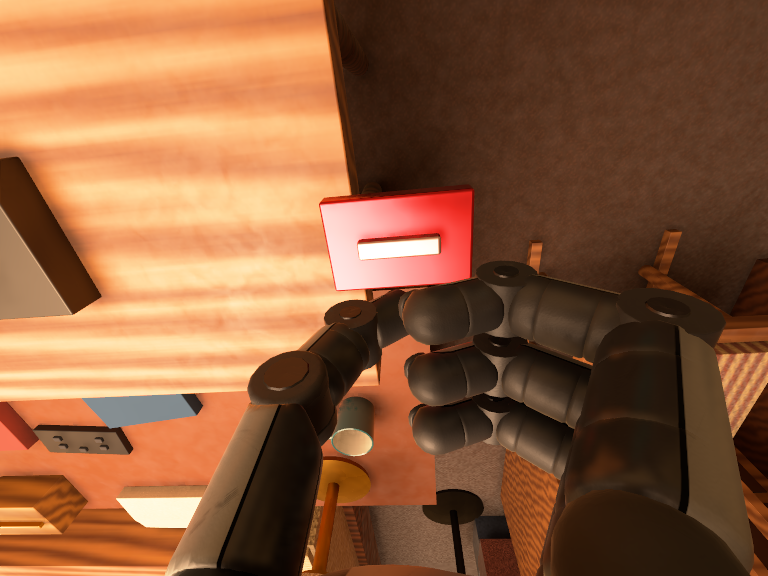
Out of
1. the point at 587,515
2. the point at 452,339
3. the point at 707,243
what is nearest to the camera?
the point at 587,515

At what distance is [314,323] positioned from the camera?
1.147 ft

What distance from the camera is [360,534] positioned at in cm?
157.1

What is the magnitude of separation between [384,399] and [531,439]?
0.68 metres

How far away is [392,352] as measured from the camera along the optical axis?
0.68 m

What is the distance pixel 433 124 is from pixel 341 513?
157.3cm

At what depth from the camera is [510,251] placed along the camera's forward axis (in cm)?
115.2

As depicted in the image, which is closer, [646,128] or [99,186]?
[99,186]

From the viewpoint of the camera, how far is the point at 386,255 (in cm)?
19.5

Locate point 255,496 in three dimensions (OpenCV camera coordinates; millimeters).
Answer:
(-24, 40, 62)

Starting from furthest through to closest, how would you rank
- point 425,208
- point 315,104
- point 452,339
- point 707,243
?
point 707,243
point 315,104
point 425,208
point 452,339

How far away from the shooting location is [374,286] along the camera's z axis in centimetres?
21.4

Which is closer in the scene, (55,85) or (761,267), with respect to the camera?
(55,85)

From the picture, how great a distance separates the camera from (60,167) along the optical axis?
11.07 inches

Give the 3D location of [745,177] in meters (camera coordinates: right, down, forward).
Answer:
(1.115, -0.341, 1.004)

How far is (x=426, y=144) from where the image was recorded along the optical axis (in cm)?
99.7

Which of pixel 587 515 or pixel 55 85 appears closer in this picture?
pixel 587 515

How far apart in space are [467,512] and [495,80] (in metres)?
2.16

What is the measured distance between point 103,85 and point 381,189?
854 millimetres

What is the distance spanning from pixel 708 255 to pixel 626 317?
1517 mm

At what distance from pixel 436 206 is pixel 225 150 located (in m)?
0.19

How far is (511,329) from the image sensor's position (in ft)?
0.28

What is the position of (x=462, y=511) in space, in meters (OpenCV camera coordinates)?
(0.461, 1.311, 1.911)
